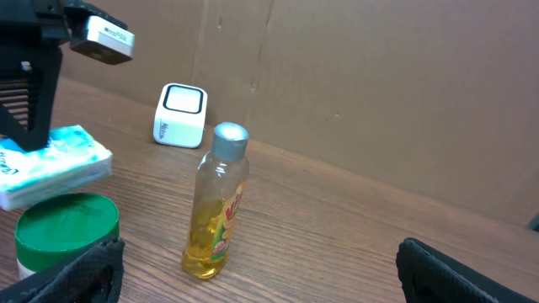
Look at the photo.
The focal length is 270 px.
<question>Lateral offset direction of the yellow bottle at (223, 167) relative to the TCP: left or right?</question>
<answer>The answer is left.</answer>
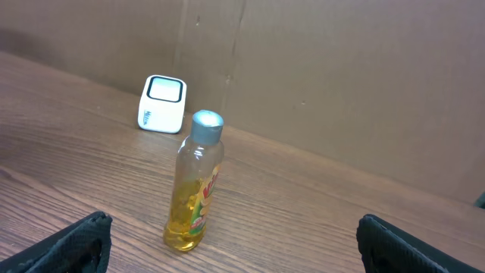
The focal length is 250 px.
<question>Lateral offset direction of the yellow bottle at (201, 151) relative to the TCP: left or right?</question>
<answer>The answer is left.</answer>
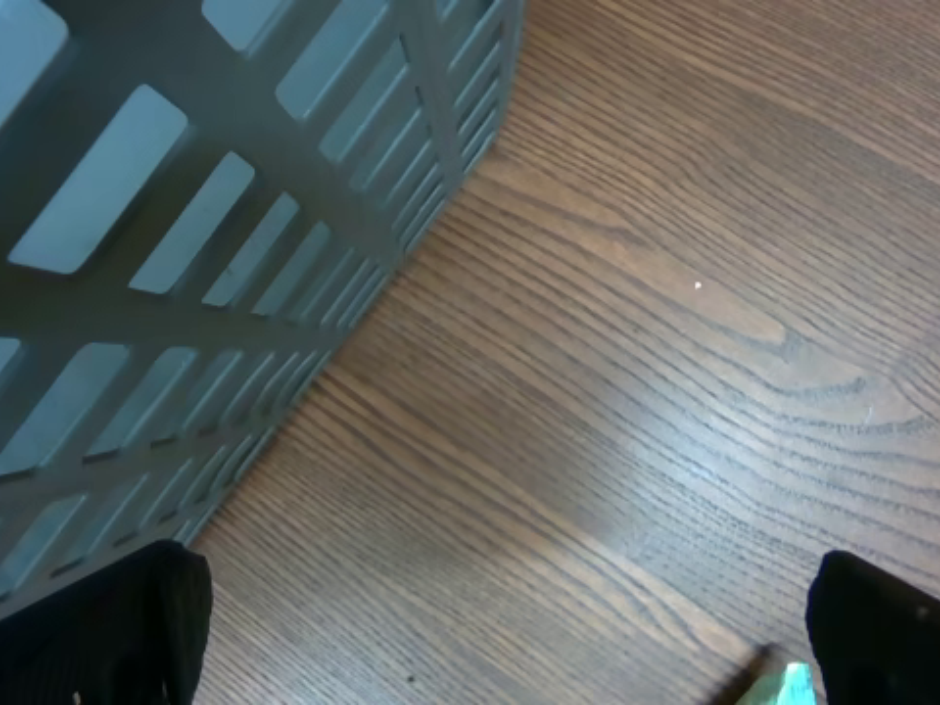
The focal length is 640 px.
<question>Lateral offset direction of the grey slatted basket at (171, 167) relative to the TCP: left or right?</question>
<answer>The answer is left.</answer>
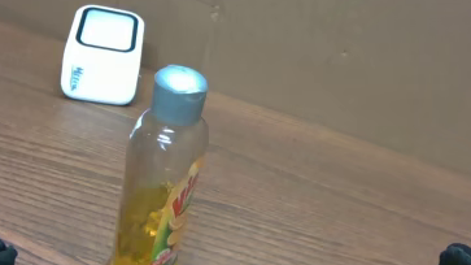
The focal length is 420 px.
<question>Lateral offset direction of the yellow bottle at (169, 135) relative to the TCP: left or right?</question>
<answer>The answer is left.</answer>
